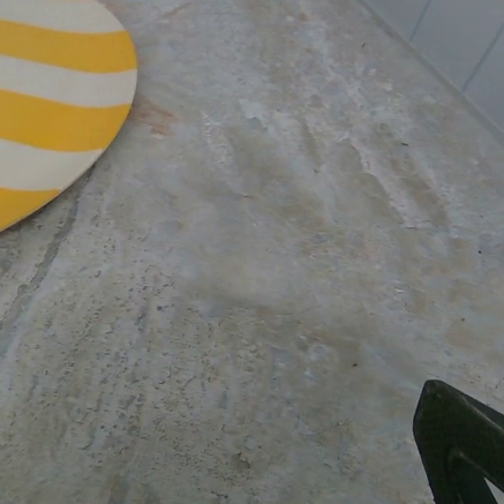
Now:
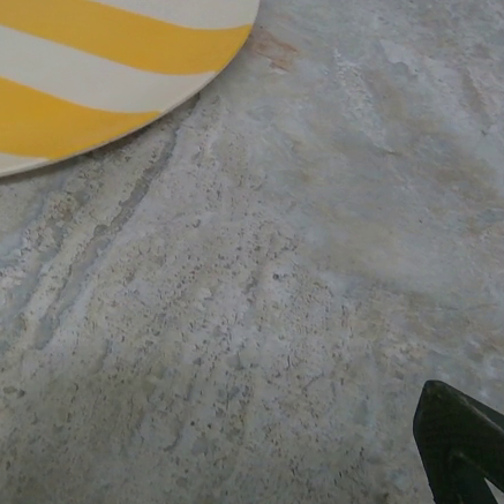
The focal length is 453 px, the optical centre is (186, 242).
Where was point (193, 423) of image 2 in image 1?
[102, 427]
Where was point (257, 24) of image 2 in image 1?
[139, 96]
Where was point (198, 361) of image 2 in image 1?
[104, 381]
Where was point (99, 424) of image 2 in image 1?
[33, 439]
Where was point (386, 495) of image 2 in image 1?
[240, 454]
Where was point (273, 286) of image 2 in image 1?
[157, 316]
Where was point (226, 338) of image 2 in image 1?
[124, 360]
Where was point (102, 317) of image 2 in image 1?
[29, 358]
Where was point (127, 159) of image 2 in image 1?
[39, 227]
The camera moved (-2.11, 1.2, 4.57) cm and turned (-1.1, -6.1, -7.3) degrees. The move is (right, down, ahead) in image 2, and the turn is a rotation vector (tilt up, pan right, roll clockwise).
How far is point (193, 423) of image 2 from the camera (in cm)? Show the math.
In image 1: (102, 427)
Lens distortion: small
With the camera's turn undone = (102, 427) rotated by (1.1, 6.1, 7.3) degrees = (130, 405)
Shift in x = 130 - 193 = -63 px
Pixels from centre = 130 - 186 = -56 px
Depth = (focal length * move right - pixels from centre * move ahead) / shift = (453 * (-2.11) - (-56) * 4.57) / (-63) = (-955.83 - (-255.92)) / (-63) = -699.91 / (-63) = 11.1 cm
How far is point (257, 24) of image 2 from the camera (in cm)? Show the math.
In image 1: (139, 96)
Lens distortion: small
With the camera's turn undone = (139, 96) rotated by (1.1, 6.1, 7.3) degrees = (207, 85)
Shift in y = 85 - 24 = 61 px
Pixels from centre = 85 - 242 = -157 px
Depth = (focal length * move down - pixels from centre * move ahead) / shift = (453 * 1.2 - (-157) * 4.57) / 61 = (543.6 - (-717.49)) / 61 = 1261.09 / 61 = 20.7 cm
